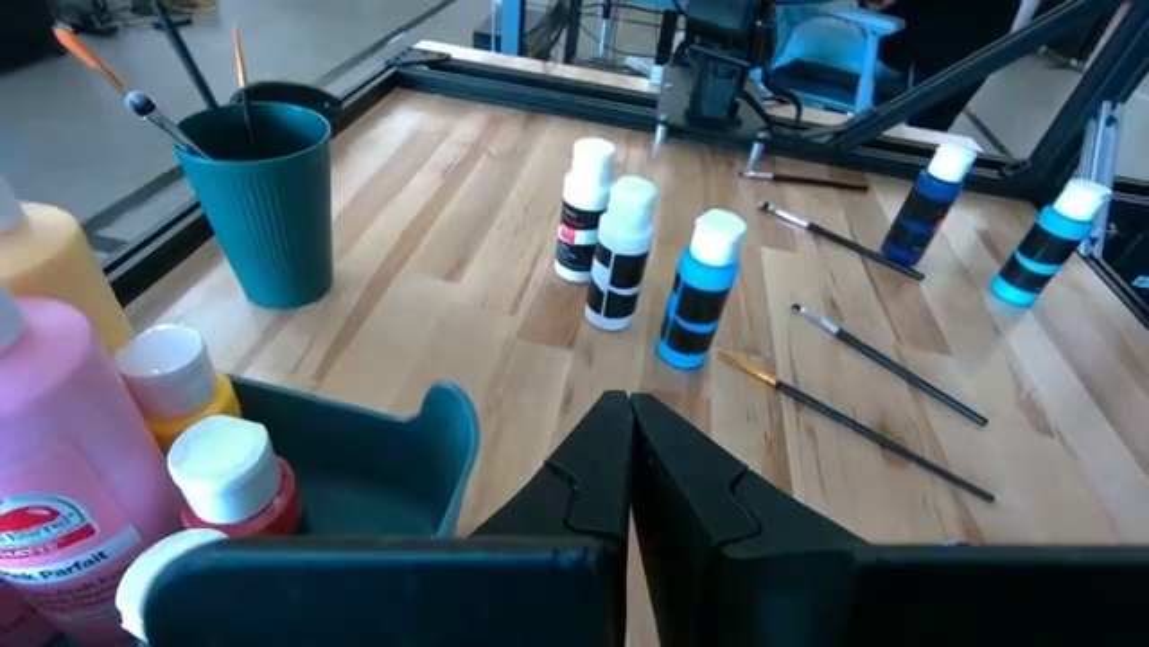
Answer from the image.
<question>how long the teal cup is? A rough figure will do.</question>
<answer>I'd say 12cm.</answer>
